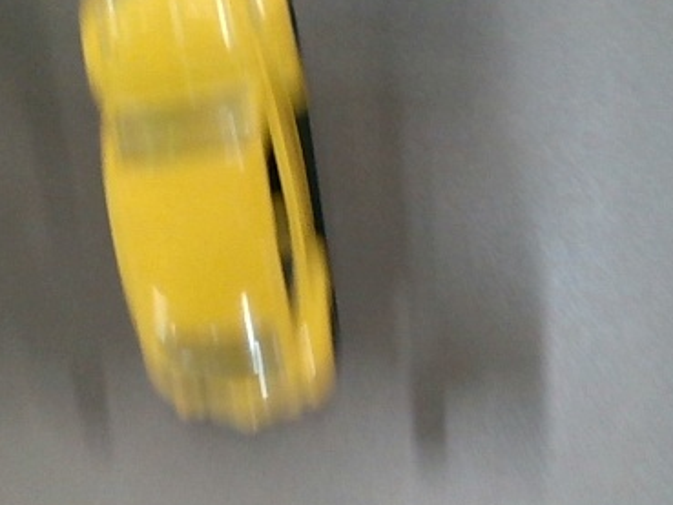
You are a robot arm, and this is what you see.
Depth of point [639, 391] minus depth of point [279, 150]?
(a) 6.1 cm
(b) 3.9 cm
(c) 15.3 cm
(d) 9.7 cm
(b)
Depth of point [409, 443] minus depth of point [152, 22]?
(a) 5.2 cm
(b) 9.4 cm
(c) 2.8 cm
(a)
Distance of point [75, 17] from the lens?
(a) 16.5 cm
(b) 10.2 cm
(a)
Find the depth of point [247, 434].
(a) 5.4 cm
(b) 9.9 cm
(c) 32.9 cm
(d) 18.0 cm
(d)
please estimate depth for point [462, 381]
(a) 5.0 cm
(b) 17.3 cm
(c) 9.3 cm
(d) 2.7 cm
(b)
